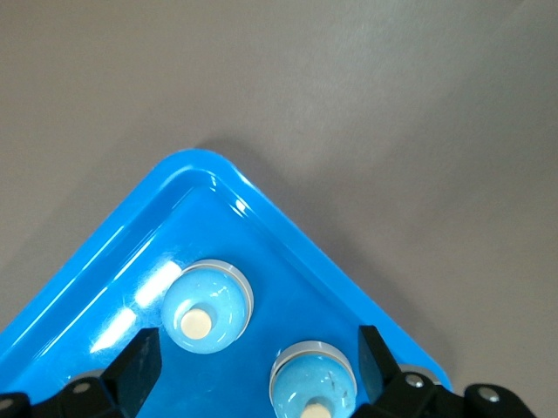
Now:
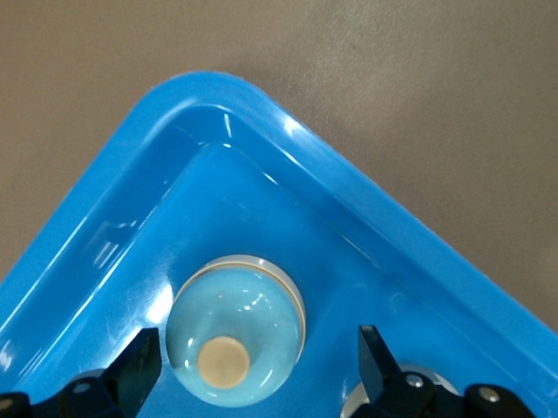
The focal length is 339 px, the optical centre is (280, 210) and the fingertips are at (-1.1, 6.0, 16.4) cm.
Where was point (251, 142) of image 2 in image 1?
[227, 192]
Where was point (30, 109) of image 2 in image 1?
[82, 149]
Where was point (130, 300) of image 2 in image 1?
[140, 283]
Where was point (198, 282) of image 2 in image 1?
[186, 275]
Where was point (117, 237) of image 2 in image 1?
[136, 241]
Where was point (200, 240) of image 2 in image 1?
[190, 248]
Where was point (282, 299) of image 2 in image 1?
[237, 290]
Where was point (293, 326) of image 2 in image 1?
[242, 308]
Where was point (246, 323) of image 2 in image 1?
[212, 303]
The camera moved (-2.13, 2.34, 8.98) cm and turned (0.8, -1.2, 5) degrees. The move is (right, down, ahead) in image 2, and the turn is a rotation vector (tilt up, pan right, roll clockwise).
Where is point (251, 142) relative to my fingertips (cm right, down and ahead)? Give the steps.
Match in image 1: (227, 192)
Lens distortion: small
With the camera's turn undone = (227, 192) rotated by (-0.8, 1.2, -5) degrees = (233, 201)
Parallax in y = 201 - 142 = 59 px
Pixels from centre = 201 - 210 = -9 px
Depth = (focal length * move down - pixels from centre * move ahead) / parallax = (339 * 2.34 - (-9) * 8.98) / 59 = (793.26 - (-80.82)) / 59 = 874.08 / 59 = 14.8 cm
Right of the camera = (x - centre x) * depth / focal length = (251 - 280) * 14.8 / 339 = -1.3 cm
Down from the camera = (y - centre y) * depth / focal length = (142 - 210) * 14.8 / 339 = -3.0 cm
Offset = (right, down, depth) - fingertips = (-1.3, -3.0, 14.8) - (-1.1, 6.0, 16.4) = (-0.2, -9.0, -1.6) cm
Between the fingers? no
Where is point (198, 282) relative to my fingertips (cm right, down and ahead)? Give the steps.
Match in image 1: (186, 275)
Lens distortion: small
With the camera's turn undone = (186, 275) rotated by (-0.8, 1.2, -5) degrees = (200, 287)
Parallax in y = 287 - 282 = 5 px, too small to triangulate
Depth by eye: about 14.4 cm
Right of the camera = (x - centre x) * depth / focal length = (198 - 280) * 14.4 / 339 = -3.5 cm
Down from the camera = (y - centre y) * depth / focal length = (282 - 210) * 14.4 / 339 = 3.1 cm
Offset = (right, down, depth) - fingertips = (-3.5, 3.1, 14.4) - (-1.1, 6.0, 16.4) = (-2.4, -2.9, -2.0) cm
Between the fingers? no
